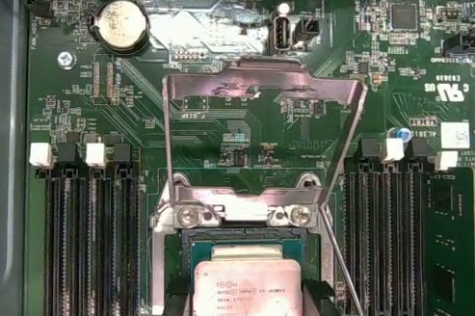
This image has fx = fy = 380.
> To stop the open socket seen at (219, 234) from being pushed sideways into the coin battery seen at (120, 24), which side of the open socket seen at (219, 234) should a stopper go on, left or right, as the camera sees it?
Left
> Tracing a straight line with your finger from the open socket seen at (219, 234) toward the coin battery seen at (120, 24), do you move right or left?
Left
